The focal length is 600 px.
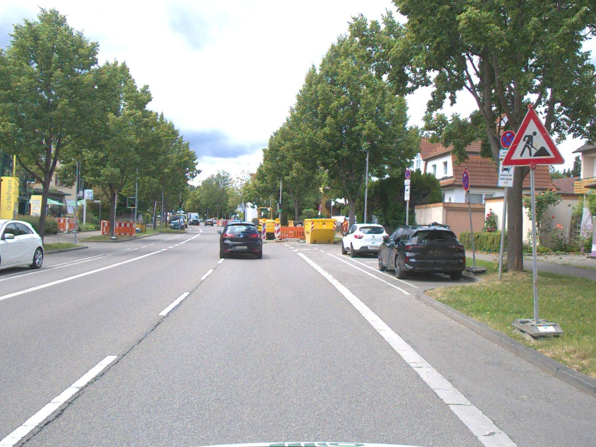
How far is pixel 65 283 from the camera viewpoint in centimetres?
1422

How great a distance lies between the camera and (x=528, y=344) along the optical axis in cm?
744

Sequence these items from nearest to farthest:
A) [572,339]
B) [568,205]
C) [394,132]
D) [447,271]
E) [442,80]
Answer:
[572,339], [447,271], [442,80], [568,205], [394,132]

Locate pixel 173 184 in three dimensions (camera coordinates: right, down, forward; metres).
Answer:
(-13.92, -4.11, 66.71)

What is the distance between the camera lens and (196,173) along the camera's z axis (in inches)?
2504

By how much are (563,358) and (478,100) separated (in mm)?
10921

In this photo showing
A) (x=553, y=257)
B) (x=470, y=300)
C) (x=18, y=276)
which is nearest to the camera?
(x=470, y=300)

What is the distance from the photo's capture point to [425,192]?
43.9 metres

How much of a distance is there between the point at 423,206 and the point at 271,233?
1297cm

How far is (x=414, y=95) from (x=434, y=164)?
1398 inches

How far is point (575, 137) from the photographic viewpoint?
18346 mm

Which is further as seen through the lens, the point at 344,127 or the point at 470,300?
the point at 344,127

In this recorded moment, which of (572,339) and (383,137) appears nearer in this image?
(572,339)

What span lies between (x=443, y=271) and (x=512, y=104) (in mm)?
4671

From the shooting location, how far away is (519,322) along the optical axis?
839cm

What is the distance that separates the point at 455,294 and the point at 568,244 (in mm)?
15195

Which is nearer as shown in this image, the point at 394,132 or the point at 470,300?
the point at 470,300

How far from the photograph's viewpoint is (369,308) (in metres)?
10.9

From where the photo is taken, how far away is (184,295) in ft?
40.2

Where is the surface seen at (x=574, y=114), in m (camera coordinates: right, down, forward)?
(7.77, -2.93, 17.03)

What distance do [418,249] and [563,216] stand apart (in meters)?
12.5

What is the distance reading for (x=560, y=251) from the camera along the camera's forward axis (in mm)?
24398

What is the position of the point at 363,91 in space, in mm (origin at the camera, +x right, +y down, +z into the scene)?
(4323, -8281, 39523)
